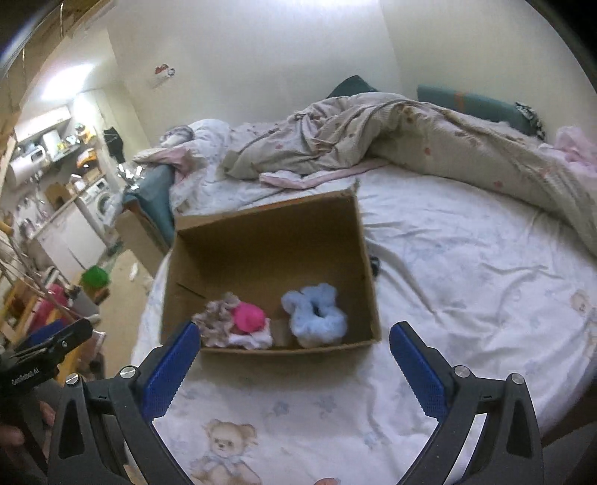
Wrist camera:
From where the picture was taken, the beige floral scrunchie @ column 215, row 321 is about 31.6 cm away.
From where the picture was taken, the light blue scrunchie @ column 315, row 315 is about 29.6 cm away.
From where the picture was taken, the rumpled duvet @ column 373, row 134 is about 60.9 cm away.
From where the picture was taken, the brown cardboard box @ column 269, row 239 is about 37.4 cm away.
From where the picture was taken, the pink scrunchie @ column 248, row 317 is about 31.8 cm away.
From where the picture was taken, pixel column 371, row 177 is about 65.1 cm away.
